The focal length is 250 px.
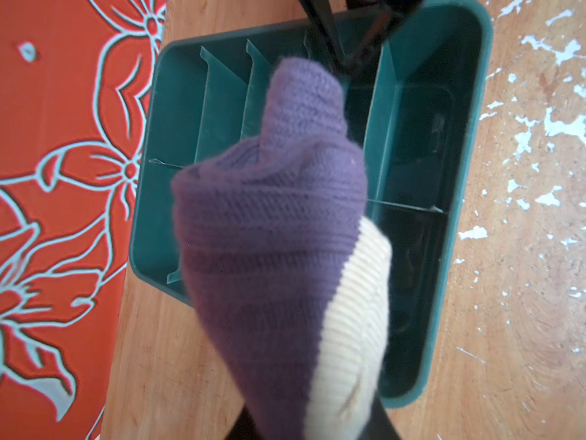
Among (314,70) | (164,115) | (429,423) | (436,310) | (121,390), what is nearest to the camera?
(314,70)

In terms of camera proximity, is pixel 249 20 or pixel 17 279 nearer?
pixel 249 20

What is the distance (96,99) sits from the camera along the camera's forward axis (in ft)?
1.272

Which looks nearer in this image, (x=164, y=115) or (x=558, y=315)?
(x=558, y=315)

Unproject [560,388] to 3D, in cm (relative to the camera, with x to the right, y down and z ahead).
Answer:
(19.5, 11.5, 16.9)

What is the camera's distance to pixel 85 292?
0.433 metres

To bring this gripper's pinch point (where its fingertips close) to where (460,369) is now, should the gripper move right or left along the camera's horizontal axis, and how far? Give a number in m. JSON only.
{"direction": "right", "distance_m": 0.135}

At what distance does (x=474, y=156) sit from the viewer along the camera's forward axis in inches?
7.74

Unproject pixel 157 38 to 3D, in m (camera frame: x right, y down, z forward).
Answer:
(-0.232, -0.294, 0.435)

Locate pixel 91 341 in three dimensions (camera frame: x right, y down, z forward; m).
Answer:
(-0.343, 0.194, 0.455)

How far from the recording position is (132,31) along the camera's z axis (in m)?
0.405

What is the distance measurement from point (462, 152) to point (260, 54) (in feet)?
0.631

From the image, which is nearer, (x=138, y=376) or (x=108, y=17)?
(x=108, y=17)

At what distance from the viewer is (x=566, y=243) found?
16.7 cm

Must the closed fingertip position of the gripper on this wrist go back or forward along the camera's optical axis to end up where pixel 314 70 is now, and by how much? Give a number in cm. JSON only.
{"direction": "back", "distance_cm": 2.9}

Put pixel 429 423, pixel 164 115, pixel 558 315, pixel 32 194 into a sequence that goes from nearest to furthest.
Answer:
pixel 558 315
pixel 429 423
pixel 164 115
pixel 32 194

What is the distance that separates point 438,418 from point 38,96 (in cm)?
56.7

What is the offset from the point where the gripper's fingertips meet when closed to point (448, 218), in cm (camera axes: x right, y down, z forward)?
(8.2, -4.9, 3.9)

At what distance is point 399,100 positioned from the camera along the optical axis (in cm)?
22.3

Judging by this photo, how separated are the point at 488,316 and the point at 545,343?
3.7 cm

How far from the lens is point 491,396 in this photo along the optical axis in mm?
190

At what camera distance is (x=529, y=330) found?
0.584ft

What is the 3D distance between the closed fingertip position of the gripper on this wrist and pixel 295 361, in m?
0.043

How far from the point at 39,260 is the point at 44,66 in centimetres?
24.6

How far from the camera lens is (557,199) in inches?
6.67

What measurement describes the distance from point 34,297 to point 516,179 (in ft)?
1.951

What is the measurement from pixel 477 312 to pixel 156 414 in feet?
1.507
